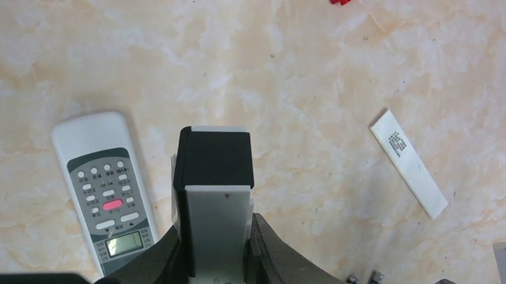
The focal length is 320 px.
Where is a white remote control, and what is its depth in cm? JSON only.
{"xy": [90, 137], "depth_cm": 23.6}
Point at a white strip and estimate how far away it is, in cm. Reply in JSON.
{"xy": [392, 137], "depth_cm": 33.7}
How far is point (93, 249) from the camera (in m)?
0.252
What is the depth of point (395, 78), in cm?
32.8
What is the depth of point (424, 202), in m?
0.372
